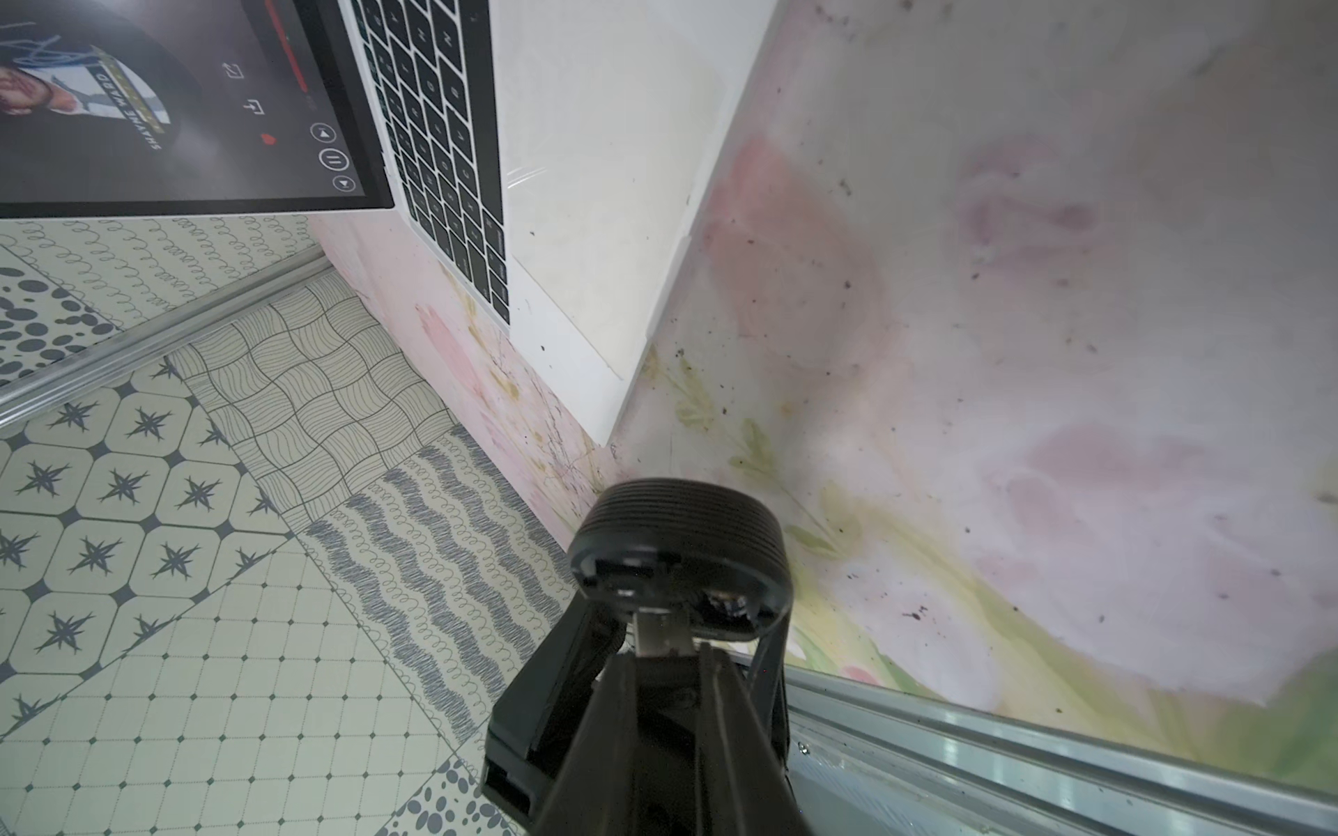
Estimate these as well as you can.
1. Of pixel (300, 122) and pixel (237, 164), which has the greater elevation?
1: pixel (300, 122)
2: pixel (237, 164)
2: pixel (237, 164)
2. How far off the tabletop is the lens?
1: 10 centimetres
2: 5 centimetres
1: 10 centimetres
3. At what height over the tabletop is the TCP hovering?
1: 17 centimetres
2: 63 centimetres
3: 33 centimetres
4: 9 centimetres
4: 9 centimetres
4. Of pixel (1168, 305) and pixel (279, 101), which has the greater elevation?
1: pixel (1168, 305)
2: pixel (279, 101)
2: pixel (279, 101)
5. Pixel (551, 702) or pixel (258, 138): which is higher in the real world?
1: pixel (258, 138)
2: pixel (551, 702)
2: pixel (551, 702)
